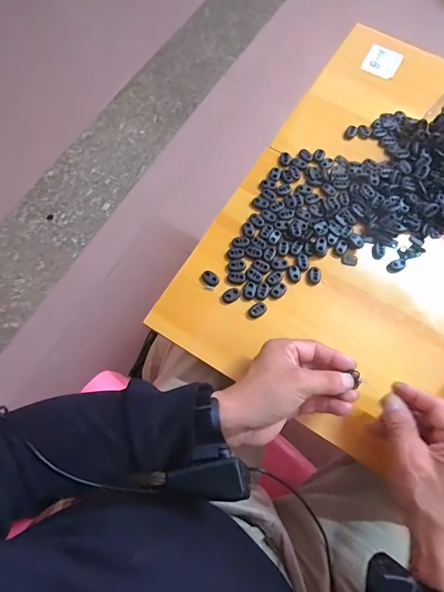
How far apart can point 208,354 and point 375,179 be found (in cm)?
31.6

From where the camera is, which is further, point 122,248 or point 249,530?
point 122,248

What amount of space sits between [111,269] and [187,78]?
0.71m

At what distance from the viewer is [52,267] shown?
960 millimetres

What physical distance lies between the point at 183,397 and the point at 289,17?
149.3 centimetres

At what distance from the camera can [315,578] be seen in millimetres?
424

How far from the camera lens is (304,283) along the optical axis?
17.92 inches

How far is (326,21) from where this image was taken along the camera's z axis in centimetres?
135.6

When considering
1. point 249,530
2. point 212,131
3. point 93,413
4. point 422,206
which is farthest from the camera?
point 212,131

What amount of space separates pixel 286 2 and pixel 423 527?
159.6cm

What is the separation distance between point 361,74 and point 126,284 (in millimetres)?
703

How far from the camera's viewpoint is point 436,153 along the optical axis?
1.637 ft

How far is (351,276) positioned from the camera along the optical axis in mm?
463

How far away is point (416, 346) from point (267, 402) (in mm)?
213

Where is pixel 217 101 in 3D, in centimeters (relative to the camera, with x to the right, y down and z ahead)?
(-1.5, -63.5, 120.0)

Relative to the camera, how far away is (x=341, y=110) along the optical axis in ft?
1.78

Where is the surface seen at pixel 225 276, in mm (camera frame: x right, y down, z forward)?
(4, -24, 454)

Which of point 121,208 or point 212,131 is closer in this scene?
point 121,208

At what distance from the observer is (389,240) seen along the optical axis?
478 mm

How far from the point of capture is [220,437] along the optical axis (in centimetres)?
33.8

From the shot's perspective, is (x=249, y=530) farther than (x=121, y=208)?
No

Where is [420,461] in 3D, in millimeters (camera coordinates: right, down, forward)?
(161, 134, 318)

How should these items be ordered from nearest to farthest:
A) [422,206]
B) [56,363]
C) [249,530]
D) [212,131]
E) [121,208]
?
[249,530]
[422,206]
[56,363]
[121,208]
[212,131]
